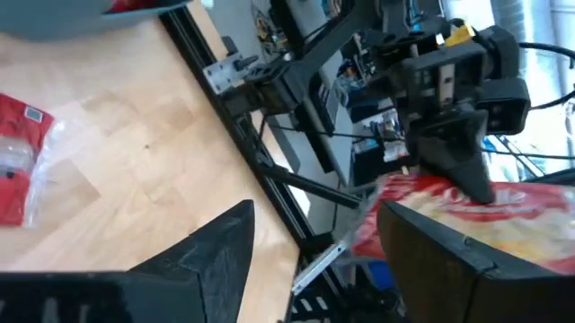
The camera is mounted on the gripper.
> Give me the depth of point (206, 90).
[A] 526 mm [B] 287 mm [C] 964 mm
[A] 526 mm
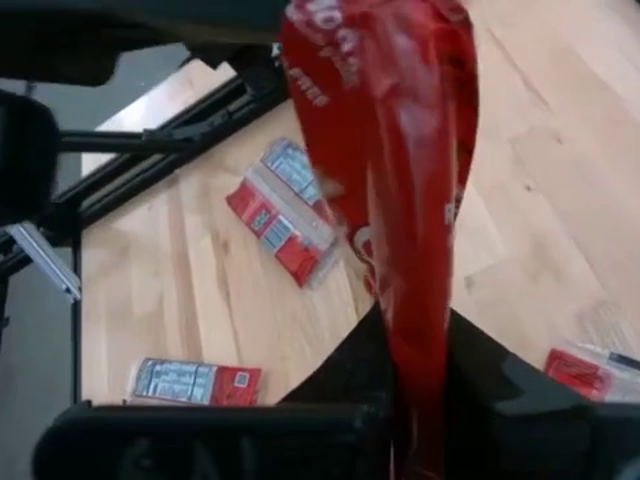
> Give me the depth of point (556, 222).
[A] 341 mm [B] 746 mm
[A] 341 mm
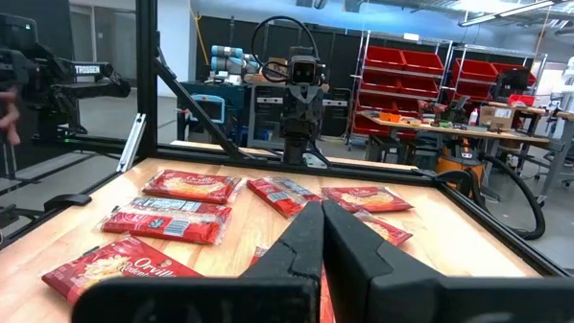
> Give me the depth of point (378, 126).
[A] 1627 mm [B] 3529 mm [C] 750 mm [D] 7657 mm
[B] 3529 mm
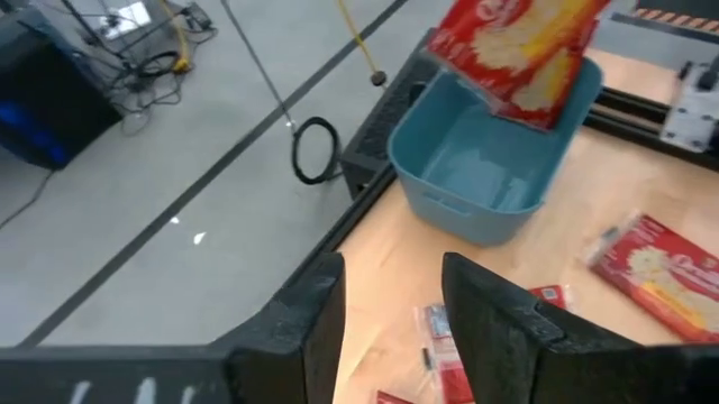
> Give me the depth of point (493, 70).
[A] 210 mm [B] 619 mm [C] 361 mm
[C] 361 mm
